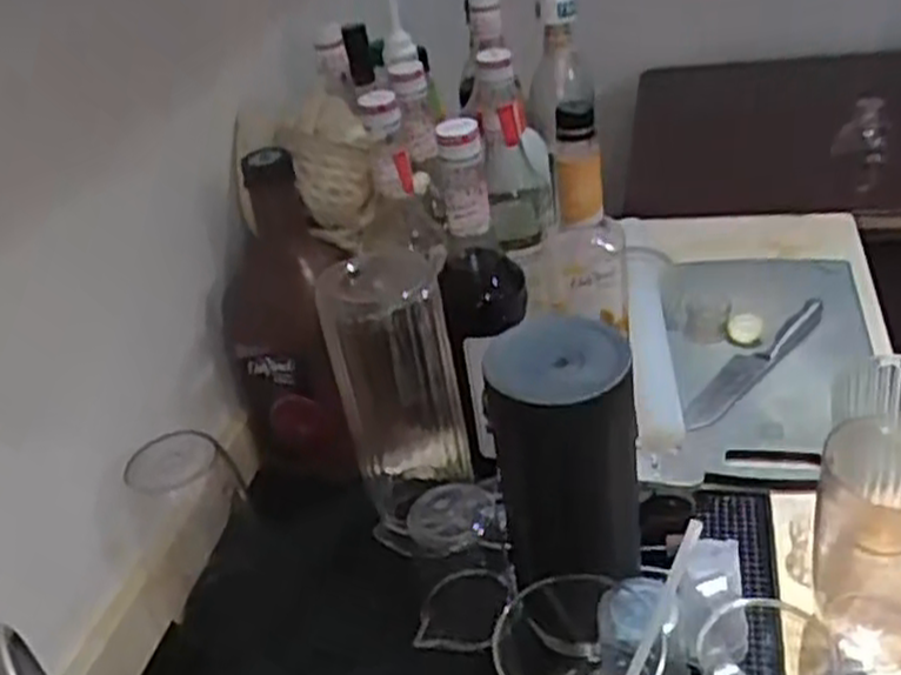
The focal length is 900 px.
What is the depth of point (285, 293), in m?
0.71
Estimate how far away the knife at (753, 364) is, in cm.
82.7
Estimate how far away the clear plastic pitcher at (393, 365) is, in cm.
69.5
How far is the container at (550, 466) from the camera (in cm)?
55.9
